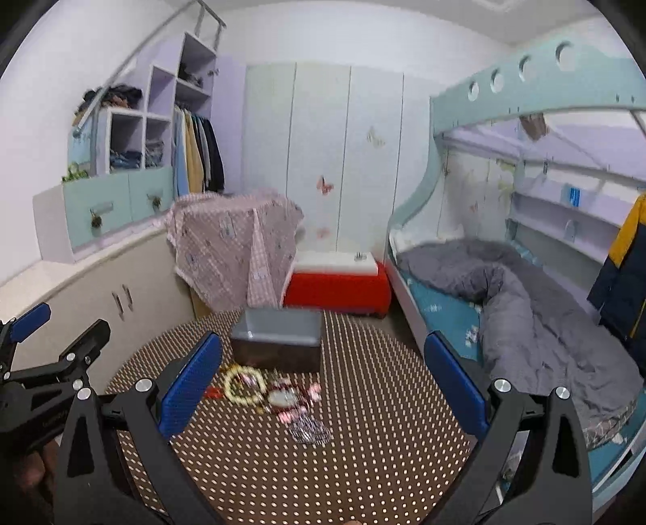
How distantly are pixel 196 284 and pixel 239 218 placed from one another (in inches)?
17.68

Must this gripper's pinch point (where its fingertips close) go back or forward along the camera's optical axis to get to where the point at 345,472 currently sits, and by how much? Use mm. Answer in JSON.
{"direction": "forward", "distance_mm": 88}

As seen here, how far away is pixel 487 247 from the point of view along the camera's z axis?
1417 millimetres

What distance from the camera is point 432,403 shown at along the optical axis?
314 millimetres

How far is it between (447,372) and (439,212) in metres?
1.95

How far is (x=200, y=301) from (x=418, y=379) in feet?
4.08

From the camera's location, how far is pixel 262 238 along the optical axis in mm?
1119

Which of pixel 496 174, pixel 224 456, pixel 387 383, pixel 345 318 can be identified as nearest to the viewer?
pixel 224 456

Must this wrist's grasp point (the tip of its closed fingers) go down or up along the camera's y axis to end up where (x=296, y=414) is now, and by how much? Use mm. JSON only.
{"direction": "down", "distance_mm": 172}

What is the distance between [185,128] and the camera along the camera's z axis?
1.12m

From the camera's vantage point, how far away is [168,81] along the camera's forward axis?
37.02 inches

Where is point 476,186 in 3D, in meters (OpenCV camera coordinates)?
(1.251, -0.625, 1.670)

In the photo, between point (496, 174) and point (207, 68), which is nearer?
point (207, 68)

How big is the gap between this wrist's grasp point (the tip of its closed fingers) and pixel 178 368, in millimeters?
76

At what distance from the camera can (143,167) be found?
3.001 feet

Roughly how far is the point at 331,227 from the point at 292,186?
0.42 metres

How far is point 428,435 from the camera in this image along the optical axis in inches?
10.15

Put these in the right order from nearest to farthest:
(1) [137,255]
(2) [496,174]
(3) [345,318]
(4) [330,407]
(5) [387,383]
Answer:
(4) [330,407] → (5) [387,383] → (3) [345,318] → (1) [137,255] → (2) [496,174]

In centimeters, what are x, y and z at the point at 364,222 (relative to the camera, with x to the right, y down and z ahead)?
(31.9, -31.0, 183.8)

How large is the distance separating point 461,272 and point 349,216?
922mm

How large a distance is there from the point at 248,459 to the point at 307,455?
0.242ft

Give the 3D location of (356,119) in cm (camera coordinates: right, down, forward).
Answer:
(24.9, -102.5, 155.9)

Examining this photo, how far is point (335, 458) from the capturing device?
0.779ft

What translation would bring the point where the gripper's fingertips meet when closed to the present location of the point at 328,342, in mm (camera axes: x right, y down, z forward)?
(12, 113, 329)

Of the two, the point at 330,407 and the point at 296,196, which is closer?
the point at 330,407

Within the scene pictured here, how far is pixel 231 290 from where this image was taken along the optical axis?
119.5 centimetres

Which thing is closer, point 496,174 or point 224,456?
point 224,456
